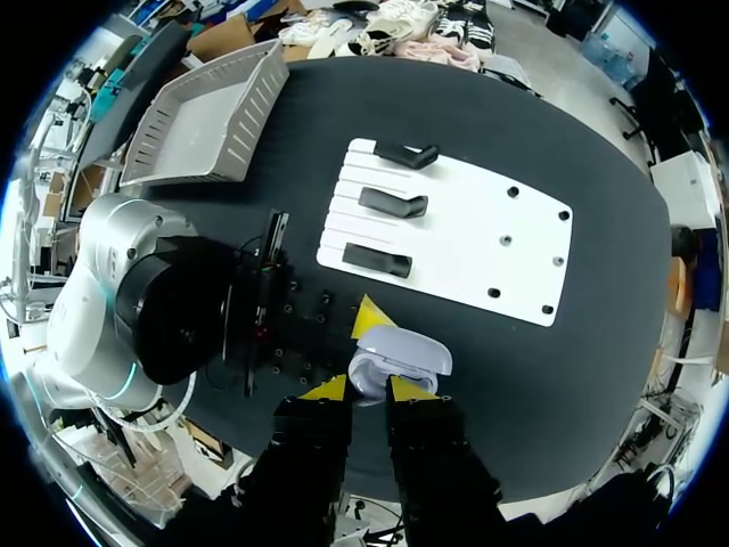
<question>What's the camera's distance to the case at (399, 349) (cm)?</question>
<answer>Approximately 10.8 centimeters.</answer>
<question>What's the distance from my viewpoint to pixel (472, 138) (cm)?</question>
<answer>Approximately 24.1 centimeters.</answer>
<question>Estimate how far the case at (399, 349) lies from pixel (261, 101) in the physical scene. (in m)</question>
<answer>Approximately 0.363 meters.</answer>
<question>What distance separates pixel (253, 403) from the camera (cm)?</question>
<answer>Approximately 30.2 centimeters.</answer>
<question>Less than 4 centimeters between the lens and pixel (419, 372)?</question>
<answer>No.</answer>
